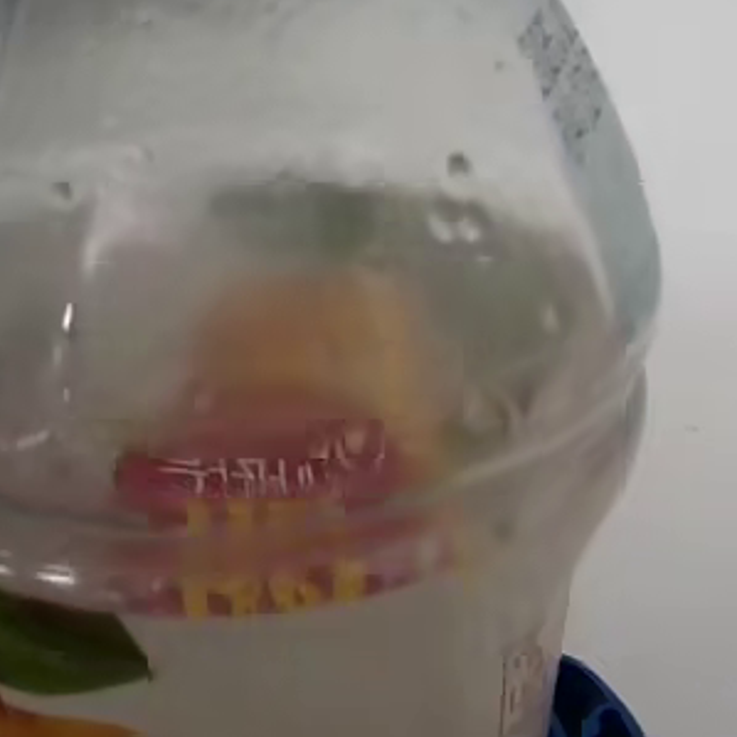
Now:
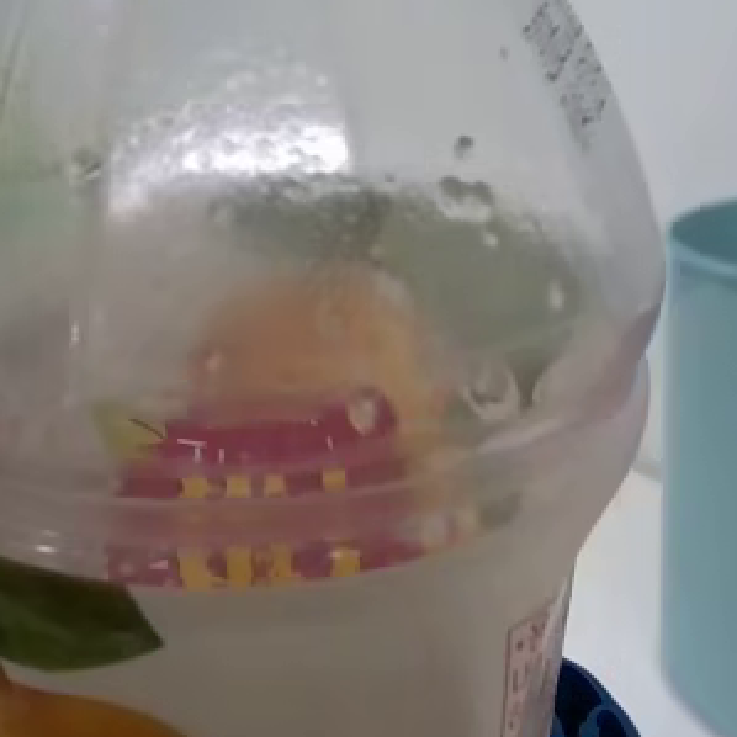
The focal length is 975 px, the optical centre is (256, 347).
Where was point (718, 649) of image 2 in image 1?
out of view
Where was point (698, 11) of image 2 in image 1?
out of view
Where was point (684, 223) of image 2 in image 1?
out of view
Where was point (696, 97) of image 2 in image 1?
out of view
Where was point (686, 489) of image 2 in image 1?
out of view
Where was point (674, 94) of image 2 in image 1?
out of view
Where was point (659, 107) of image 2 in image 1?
out of view
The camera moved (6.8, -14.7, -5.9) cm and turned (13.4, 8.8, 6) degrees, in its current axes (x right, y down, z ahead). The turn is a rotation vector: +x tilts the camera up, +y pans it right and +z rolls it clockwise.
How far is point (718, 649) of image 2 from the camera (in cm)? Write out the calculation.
Match in image 1: out of view, so can't triangulate
Depth by eye: about 42.3 cm
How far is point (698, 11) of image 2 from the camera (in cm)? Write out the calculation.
Match in image 1: out of view, so can't triangulate
Depth by eye: about 54.2 cm
